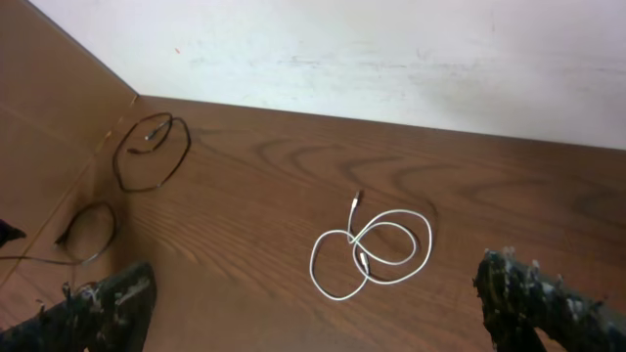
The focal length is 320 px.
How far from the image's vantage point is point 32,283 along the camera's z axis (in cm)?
72.3

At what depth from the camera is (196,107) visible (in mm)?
817

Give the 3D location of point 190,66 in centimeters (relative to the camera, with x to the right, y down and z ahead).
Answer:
(-26.1, -23.4, 68.7)

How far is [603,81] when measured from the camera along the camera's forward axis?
0.35 metres

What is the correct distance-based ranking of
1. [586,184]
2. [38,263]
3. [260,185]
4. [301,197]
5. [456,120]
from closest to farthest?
[586,184] → [456,120] → [301,197] → [260,185] → [38,263]

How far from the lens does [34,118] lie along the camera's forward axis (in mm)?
748

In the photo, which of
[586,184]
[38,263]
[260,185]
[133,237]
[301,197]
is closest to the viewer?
[586,184]

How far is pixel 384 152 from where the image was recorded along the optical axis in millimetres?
558

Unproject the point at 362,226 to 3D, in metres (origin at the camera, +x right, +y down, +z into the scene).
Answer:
(0.084, 0.083, 0.509)

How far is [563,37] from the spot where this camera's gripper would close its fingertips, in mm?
395

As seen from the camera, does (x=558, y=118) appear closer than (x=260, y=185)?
Yes

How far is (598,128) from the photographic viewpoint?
1.351 ft

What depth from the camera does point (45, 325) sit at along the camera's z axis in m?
0.06

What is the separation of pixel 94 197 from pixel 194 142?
11.85 inches

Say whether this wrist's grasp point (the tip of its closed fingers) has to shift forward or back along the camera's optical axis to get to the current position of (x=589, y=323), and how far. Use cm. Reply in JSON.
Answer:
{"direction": "back", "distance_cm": 3.6}

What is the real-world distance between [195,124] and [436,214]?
1.957 feet

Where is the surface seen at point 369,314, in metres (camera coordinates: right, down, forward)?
(0.083, 0.196, 0.444)

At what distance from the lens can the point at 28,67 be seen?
72.0cm

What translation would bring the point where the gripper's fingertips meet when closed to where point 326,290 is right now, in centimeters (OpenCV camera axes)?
(2.5, 14.1, 38.6)

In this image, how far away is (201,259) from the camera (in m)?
0.59

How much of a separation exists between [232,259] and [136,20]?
492mm

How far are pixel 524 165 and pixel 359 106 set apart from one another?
10.87 inches

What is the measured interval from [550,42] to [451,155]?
208 mm

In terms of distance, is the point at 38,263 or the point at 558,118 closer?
the point at 558,118

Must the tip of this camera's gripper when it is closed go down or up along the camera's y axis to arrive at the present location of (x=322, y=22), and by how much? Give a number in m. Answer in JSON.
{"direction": "up", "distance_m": 0.244}

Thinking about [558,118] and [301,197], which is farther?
[301,197]

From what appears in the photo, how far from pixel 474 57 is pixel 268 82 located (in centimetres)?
36.9
